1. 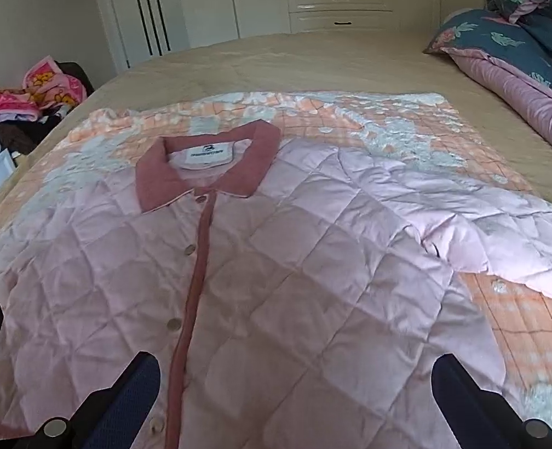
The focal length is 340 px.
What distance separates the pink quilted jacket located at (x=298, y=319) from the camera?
276 millimetres.
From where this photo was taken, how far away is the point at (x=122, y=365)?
255 millimetres.
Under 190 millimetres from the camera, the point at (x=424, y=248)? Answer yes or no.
No.
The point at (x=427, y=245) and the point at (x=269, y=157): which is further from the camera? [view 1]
The point at (x=269, y=157).
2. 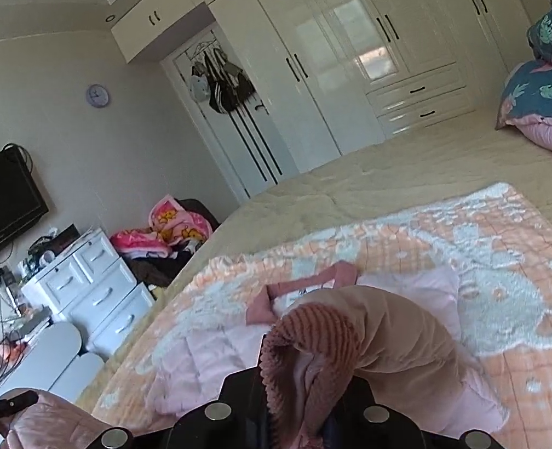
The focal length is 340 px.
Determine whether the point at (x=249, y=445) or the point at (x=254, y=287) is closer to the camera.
The point at (x=249, y=445).
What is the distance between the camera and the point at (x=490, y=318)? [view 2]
367 millimetres.
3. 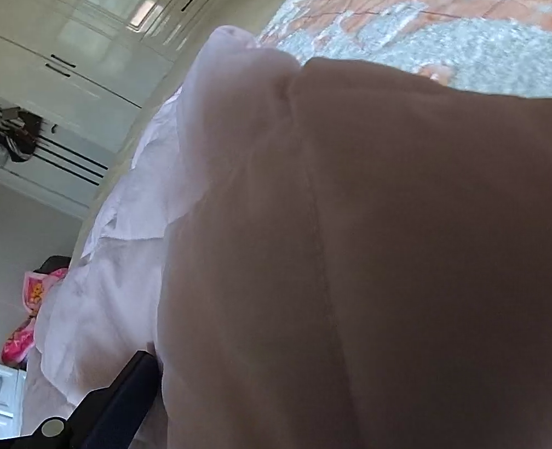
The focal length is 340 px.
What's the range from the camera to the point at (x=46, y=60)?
1733 millimetres.
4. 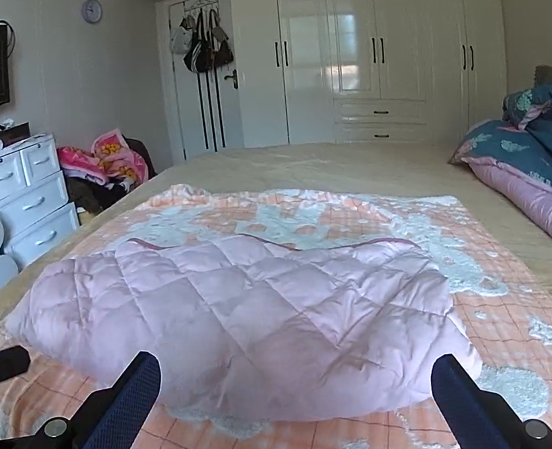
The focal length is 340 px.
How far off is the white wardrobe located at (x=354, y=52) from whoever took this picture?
2464 millimetres.
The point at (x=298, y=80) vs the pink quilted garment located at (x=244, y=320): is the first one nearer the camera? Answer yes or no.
No.
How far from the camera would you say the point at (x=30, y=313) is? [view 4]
340 millimetres.
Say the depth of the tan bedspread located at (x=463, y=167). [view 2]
895 millimetres.
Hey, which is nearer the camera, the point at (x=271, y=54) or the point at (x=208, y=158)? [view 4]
The point at (x=208, y=158).
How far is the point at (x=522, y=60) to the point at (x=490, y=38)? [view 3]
29 millimetres.
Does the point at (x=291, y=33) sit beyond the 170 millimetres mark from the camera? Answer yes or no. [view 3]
Yes.
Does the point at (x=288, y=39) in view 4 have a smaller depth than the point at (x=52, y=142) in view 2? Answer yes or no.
No.
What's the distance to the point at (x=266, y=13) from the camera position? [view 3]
522 millimetres.
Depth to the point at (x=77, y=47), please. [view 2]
2297 millimetres.
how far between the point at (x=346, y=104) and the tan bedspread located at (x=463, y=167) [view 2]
1811 millimetres.
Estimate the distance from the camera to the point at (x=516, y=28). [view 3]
116 millimetres.
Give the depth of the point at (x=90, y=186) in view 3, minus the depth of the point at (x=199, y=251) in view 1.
2512 millimetres.
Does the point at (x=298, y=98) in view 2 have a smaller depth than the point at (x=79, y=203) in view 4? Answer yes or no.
No.
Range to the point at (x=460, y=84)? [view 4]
2372 millimetres.
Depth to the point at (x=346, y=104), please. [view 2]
2529 millimetres.
